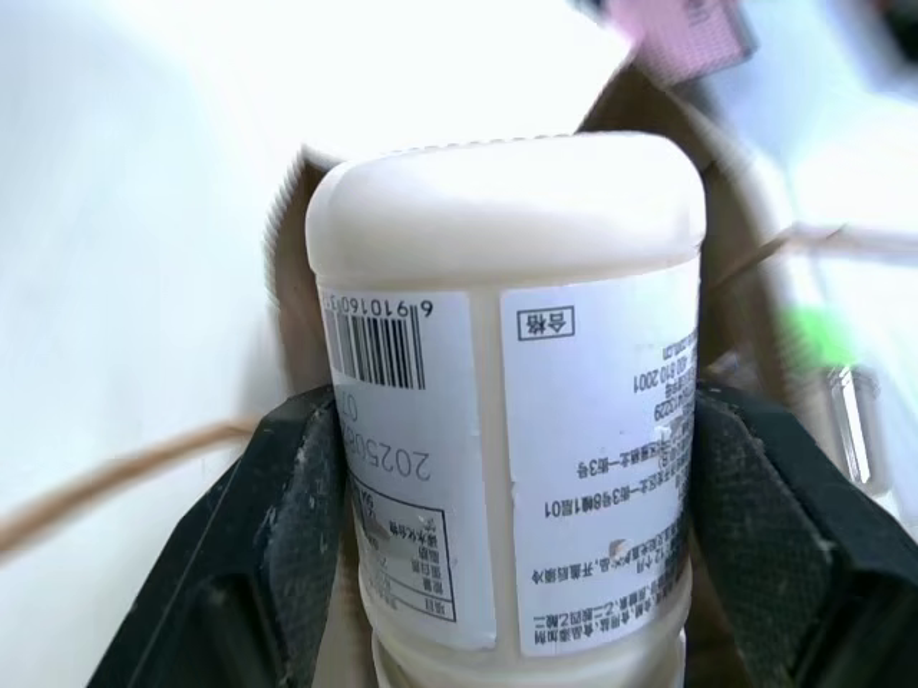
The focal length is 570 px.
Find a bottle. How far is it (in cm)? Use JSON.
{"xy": [508, 283], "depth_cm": 6.6}
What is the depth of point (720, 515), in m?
0.078
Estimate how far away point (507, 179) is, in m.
0.067
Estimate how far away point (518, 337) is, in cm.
6.7
